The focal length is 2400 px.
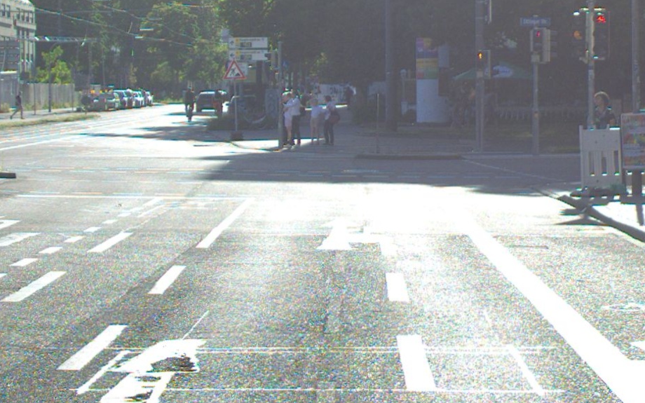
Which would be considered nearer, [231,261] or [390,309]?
[390,309]

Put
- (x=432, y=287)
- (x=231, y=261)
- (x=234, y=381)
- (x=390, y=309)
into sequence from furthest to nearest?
1. (x=231, y=261)
2. (x=432, y=287)
3. (x=390, y=309)
4. (x=234, y=381)

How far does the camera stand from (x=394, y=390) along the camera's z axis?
498 inches

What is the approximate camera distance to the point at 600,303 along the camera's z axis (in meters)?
17.9

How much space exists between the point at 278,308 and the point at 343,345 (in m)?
2.72

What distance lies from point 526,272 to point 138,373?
799 centimetres

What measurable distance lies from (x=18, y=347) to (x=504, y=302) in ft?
15.2

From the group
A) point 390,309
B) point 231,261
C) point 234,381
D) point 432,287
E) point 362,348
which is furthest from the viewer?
point 231,261

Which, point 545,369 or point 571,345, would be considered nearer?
point 545,369

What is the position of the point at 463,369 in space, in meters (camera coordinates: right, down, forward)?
(0.80, 0.95, 13.61)

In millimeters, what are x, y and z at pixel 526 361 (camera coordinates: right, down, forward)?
(1193, 931, 14074)

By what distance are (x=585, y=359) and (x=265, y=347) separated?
2006 mm

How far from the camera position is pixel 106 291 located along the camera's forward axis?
19008 millimetres

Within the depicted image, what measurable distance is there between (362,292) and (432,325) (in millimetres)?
2734

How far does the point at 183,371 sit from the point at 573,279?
7261 millimetres

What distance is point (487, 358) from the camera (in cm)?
1427

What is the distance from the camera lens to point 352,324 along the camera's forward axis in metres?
16.4

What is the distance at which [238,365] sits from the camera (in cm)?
1380

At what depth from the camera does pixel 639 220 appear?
30.2 meters

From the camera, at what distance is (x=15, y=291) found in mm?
18812

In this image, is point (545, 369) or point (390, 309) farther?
point (390, 309)

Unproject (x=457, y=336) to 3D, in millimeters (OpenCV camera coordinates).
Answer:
(868, 866, 15479)

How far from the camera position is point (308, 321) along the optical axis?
54.3 ft
